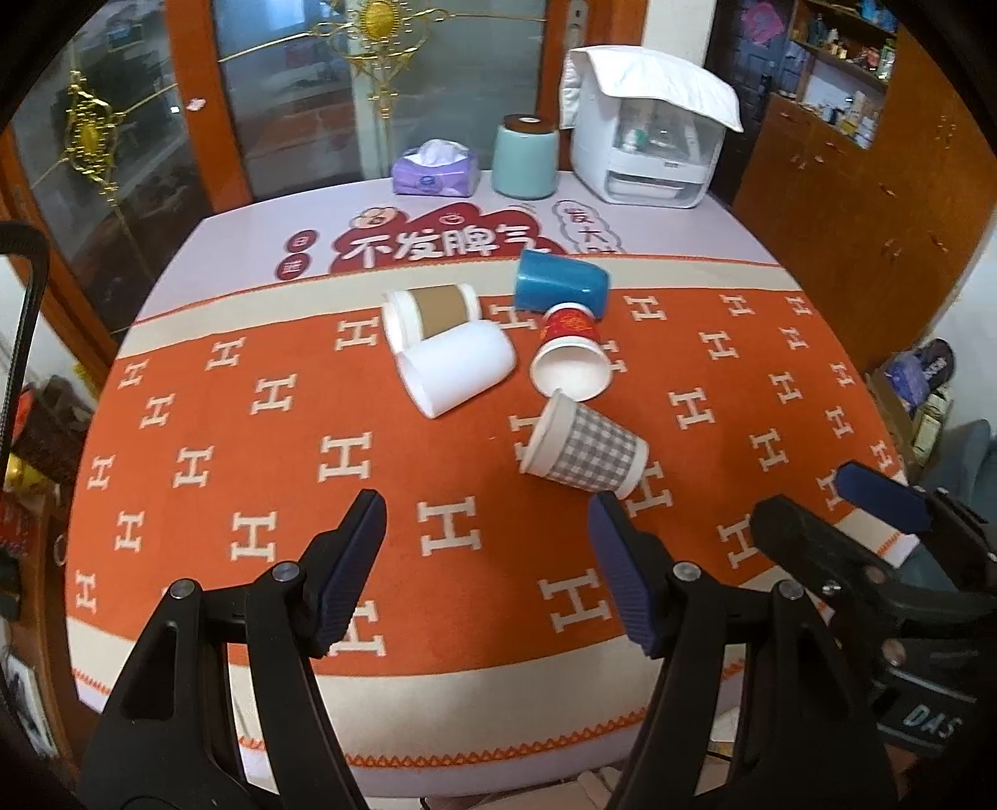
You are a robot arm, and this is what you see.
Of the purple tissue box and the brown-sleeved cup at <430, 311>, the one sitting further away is the purple tissue box.
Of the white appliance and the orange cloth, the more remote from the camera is the white appliance.
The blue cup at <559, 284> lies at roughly 394 mm from the camera.
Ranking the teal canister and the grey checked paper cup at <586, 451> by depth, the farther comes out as the teal canister.
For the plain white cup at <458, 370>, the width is 62 mm.
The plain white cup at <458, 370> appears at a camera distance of 326 mm.
